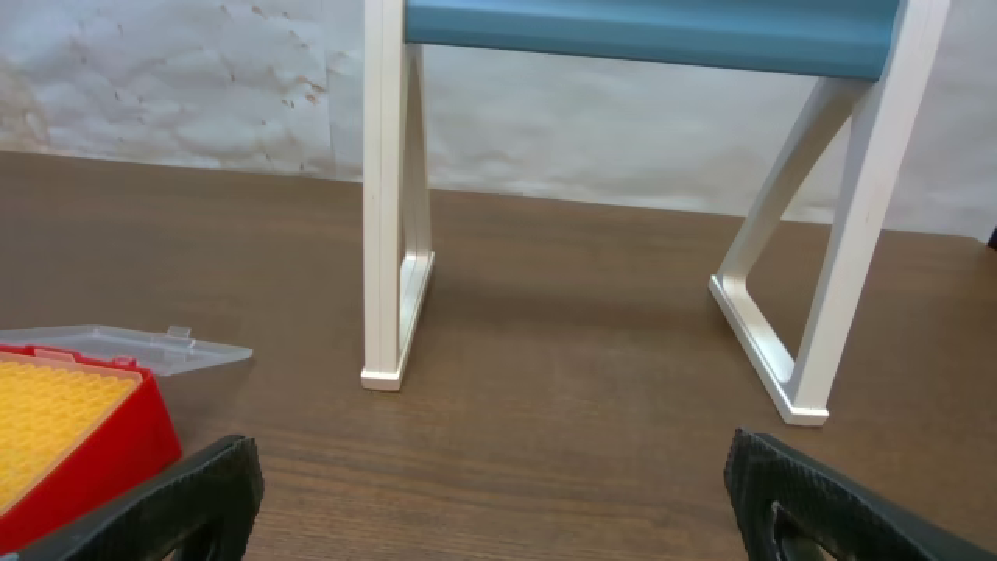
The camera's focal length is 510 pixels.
L/R of the tip box @ (64, 421) w.r.t. gripper: left
the tip box @ (64, 421) distance along gripper axis (cm): 9.7
